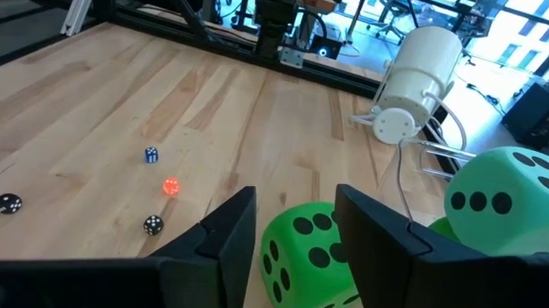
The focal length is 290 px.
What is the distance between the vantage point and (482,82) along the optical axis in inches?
143.68

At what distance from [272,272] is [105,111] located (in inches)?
12.79

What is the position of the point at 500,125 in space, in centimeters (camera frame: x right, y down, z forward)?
(240.8, -30.0, 303.8)

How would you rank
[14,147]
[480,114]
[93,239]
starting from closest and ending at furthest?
[93,239], [14,147], [480,114]

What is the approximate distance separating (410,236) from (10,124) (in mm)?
447

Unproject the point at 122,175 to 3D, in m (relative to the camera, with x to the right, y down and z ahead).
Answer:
(-0.173, 0.025, 0.325)

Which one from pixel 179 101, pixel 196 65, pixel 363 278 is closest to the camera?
pixel 363 278

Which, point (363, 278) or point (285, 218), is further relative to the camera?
point (285, 218)

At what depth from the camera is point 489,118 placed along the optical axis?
3146 mm

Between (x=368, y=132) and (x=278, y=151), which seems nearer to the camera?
(x=278, y=151)

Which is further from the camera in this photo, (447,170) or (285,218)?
(447,170)

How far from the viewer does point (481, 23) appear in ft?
11.526

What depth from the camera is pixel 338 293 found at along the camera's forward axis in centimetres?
20.5

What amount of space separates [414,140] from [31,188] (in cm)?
56.1

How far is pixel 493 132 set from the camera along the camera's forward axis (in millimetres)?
2869

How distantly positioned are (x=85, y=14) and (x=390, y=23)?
394.2 cm

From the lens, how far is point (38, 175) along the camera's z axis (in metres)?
0.298

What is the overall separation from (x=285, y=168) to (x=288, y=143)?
59mm

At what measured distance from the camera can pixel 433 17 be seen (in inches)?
142.56

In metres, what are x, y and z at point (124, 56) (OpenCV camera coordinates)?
(-0.281, -0.182, 0.531)

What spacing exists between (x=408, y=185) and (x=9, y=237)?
484mm

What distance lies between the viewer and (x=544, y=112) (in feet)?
8.834

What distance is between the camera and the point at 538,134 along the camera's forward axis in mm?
2786
